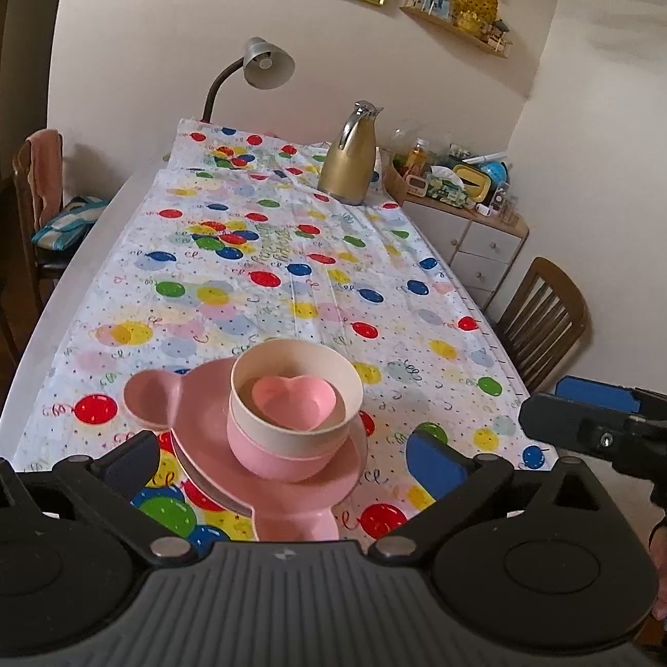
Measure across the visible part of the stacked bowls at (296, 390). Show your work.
True size ≈ 13.2 cm
Edges: (288, 481), (301, 340)
Apparent size = √((301 − 288)² + (481 − 340)²) = 142 px
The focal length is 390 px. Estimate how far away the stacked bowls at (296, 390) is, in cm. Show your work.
Depth = focal length × true size / apparent size = 390 × 13.2 / 142 = 36.3 cm
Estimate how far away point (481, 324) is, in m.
0.69
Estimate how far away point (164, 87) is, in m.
1.07
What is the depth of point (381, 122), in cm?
120.5
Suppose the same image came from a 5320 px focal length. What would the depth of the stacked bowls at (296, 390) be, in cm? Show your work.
Depth = focal length × true size / apparent size = 5320 × 13.2 / 142 = 494.5 cm
